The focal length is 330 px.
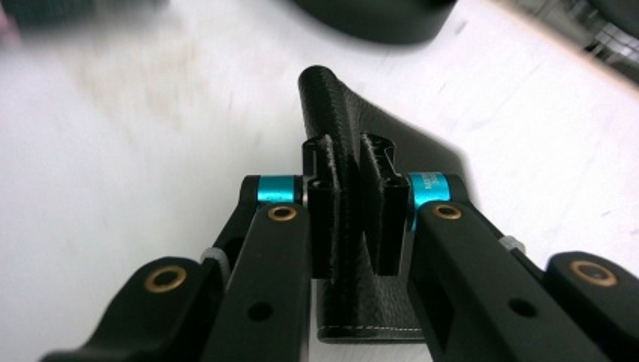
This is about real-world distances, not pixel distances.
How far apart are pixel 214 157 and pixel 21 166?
78 mm

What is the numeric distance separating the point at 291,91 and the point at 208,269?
15.2 centimetres

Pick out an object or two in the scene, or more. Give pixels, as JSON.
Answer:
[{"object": "black textured wallet", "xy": [342, 136]}]

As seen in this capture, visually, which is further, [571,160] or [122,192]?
[571,160]

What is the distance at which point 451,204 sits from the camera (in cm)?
7.9

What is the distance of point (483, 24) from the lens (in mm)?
299

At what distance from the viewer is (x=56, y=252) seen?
0.403 ft

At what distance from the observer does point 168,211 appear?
141 mm

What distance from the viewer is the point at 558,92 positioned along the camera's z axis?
10.54 inches

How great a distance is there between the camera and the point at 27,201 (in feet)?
0.427

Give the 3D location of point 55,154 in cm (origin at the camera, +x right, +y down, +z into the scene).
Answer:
(-11.6, -1.1, 14.3)

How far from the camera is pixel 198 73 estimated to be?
0.616ft

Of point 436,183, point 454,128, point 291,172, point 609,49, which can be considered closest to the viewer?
point 436,183

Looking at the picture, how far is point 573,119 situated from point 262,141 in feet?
0.791

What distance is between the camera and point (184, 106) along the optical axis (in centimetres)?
17.3

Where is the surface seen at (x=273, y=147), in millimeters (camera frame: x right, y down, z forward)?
(-24, -18, 172)

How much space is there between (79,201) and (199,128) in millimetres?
61

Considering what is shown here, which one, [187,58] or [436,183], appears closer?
[436,183]
